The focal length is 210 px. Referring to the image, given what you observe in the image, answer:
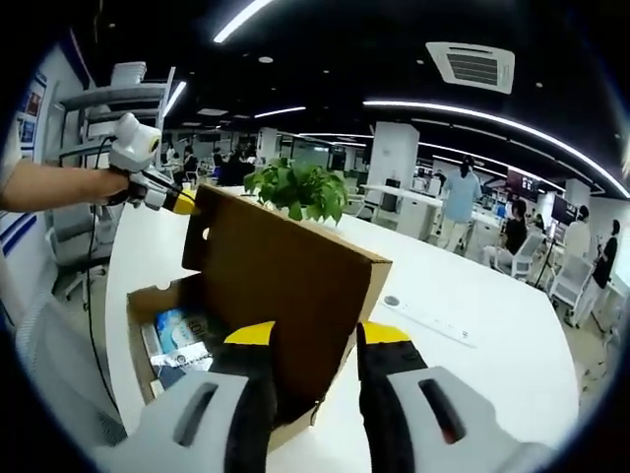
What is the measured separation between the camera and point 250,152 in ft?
19.135

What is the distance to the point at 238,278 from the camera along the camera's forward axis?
0.244m

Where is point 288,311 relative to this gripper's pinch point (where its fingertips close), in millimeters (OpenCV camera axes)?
(-37, 19, 58)

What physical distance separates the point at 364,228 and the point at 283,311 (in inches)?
34.36

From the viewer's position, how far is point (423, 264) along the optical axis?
27.15 inches

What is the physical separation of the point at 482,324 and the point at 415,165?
5947mm

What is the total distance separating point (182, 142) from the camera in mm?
4906

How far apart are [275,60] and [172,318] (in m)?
3.705

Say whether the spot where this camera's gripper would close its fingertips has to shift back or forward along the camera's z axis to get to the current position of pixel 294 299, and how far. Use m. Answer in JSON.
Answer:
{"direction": "forward", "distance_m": 0.053}

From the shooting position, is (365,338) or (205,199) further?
(205,199)

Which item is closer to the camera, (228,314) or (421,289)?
(228,314)

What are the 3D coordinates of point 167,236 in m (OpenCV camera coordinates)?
(-0.555, 0.015, 0.634)

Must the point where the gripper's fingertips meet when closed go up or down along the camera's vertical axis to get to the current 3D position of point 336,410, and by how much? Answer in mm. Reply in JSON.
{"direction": "down", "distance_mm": 189}

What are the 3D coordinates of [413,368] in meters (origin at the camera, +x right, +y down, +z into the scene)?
(0.038, 0.053, 0.062)

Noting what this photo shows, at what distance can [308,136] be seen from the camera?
566.1cm

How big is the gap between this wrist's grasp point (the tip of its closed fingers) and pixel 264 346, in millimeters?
58

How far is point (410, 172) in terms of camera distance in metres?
5.216

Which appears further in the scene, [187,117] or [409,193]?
[187,117]

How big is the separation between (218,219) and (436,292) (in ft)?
1.914

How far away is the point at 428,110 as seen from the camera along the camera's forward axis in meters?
3.507

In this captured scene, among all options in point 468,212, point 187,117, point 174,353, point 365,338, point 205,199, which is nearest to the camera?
point 365,338

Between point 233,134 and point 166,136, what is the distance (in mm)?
2195

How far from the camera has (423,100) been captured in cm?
292.5

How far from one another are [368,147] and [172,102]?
5.615 meters

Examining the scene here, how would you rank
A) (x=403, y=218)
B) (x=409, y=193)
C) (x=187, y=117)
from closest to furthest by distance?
1. (x=403, y=218)
2. (x=409, y=193)
3. (x=187, y=117)

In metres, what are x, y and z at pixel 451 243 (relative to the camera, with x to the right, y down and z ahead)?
(1.780, 0.145, 2.320)

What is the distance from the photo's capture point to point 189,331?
10.25 inches
